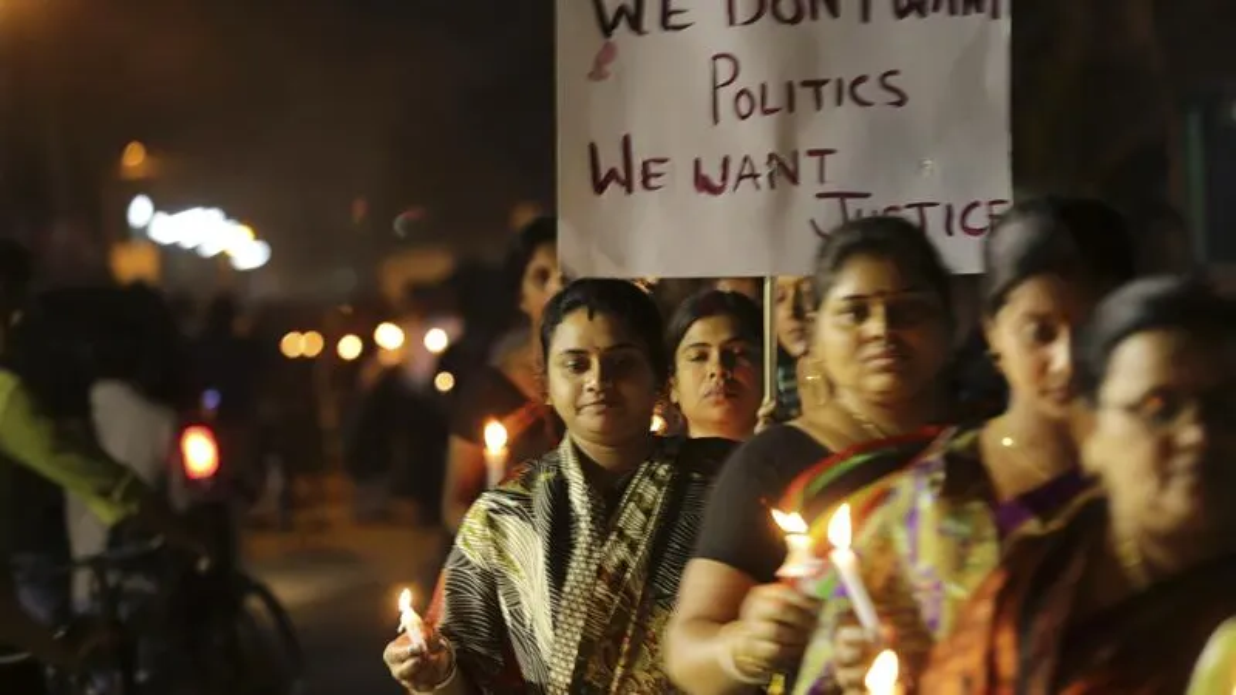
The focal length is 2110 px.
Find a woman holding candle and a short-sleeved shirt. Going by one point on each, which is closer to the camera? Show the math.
Woman holding candle: at (507, 379), depth ≈ 327.7 cm
Short-sleeved shirt: at (756, 501), depth ≈ 264.2 cm
Depths: 264.2 < 327.7
Answer: short-sleeved shirt
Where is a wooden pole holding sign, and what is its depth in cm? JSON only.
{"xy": [770, 340], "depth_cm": 291.0}
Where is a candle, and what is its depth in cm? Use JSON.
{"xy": [850, 570], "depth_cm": 230.2}
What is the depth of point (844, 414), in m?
2.63
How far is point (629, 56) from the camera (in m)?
2.92
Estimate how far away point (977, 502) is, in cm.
249.5
